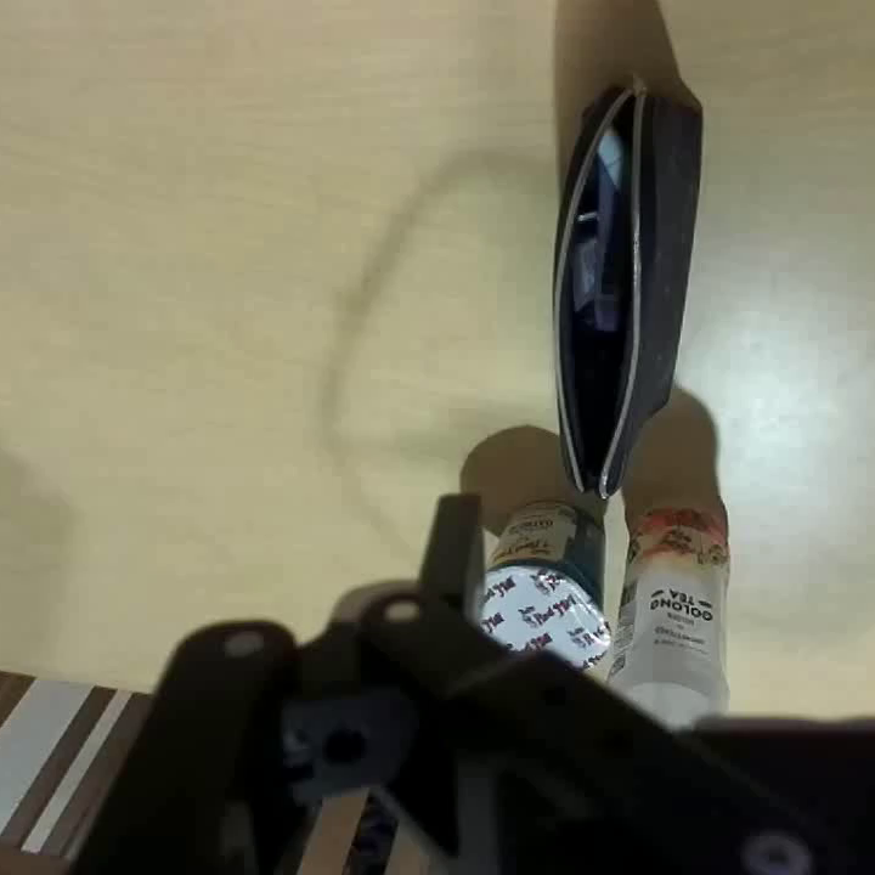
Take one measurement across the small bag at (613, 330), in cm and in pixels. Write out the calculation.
Real size ≈ 19.1 cm
Opposite edges: (594, 491), (643, 86)
Size in the image = √((643 − 594)² + (491 − 86)²) = 408 px
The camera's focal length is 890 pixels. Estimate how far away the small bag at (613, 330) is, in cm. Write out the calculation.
Distance from the camera = focal length × real size ÷ size in the image = 890 × 19.1 ÷ 408 = 41.7 cm
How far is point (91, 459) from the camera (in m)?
0.654
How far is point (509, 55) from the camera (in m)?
0.450
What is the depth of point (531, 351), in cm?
54.1
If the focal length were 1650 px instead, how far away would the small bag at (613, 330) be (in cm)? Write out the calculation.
Distance from the camera = focal length × real size ÷ size in the image = 1650 × 19.1 ÷ 408 = 77.2 cm
